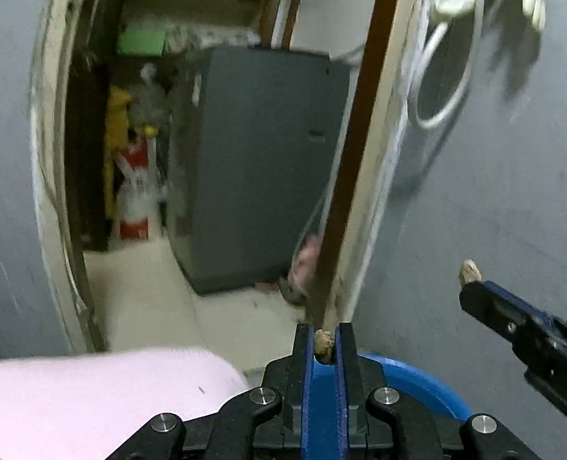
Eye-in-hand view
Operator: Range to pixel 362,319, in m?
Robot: ~0.947 m
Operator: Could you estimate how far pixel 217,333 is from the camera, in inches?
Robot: ~38.5 in
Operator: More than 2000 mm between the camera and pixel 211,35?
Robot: No
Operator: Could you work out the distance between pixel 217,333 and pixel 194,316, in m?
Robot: ~0.115 m
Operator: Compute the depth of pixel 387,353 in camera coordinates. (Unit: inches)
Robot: ~34.9 in
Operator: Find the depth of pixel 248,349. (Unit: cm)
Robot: ~93.5 cm
